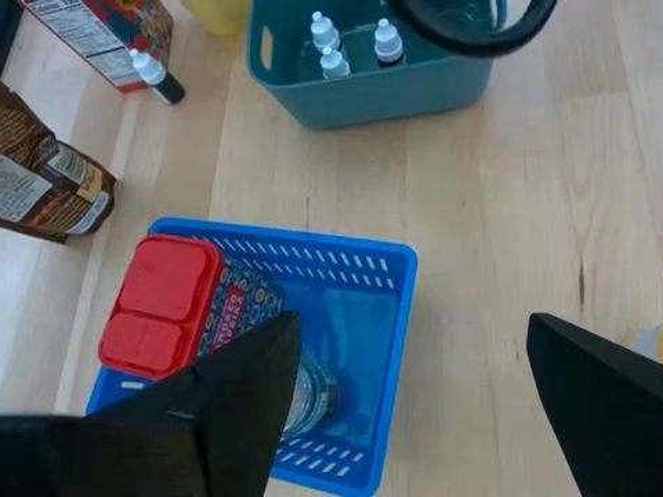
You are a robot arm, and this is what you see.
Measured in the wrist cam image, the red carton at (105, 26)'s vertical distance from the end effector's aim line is 9.8cm up.
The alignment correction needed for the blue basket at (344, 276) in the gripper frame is 2.6cm left and 4.5cm down.
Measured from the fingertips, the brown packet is 29.0cm away.
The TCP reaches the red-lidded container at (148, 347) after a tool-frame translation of 10.9cm left, 5.1cm down and 7.4cm forward.
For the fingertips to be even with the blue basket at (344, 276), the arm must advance 13.9cm.
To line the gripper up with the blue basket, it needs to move 2.6cm left.
